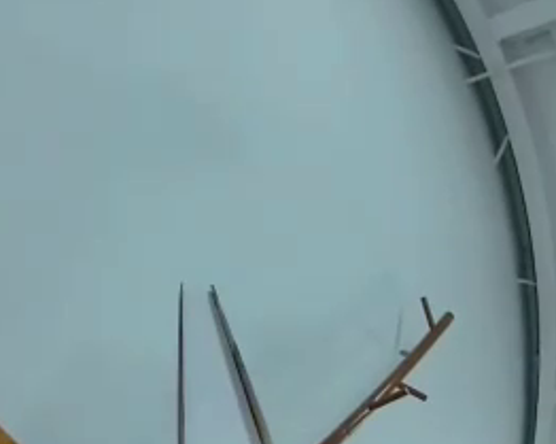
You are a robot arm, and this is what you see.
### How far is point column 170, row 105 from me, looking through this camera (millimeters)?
670 millimeters

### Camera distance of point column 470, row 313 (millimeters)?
1250 millimeters

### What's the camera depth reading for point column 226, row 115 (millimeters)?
743 millimeters

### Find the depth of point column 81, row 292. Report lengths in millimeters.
500 millimeters

